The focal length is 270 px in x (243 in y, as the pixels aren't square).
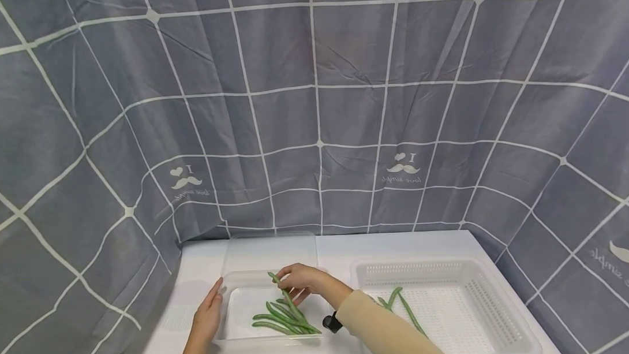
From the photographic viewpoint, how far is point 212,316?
1.910 feet

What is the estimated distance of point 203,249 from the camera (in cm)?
86.8

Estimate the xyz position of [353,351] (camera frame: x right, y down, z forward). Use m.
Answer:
(0.091, 0.450, 0.613)

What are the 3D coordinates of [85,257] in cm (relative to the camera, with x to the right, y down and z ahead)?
(-38.1, 14.9, 44.1)

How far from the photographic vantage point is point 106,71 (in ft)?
1.741

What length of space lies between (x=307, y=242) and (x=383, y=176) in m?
0.341

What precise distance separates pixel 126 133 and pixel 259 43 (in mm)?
338

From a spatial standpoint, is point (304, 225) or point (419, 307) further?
point (304, 225)

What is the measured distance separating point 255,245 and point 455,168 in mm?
655

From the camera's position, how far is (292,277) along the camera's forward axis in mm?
582

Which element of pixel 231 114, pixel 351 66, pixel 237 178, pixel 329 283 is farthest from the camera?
pixel 237 178

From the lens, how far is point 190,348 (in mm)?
510

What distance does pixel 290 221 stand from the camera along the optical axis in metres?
0.878

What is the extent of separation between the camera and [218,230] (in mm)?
867

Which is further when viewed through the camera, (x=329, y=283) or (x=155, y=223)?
(x=155, y=223)

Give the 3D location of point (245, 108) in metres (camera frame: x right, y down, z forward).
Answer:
(-0.157, -0.171, 0.625)

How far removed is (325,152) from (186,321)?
1.959 feet

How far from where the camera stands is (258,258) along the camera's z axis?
2.716ft

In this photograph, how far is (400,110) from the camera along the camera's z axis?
0.652m

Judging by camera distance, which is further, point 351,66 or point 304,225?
point 304,225

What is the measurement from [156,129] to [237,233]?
0.466 metres

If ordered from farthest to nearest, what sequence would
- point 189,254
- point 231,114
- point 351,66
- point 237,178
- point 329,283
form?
point 189,254
point 237,178
point 231,114
point 351,66
point 329,283

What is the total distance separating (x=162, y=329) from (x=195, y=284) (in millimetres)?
145
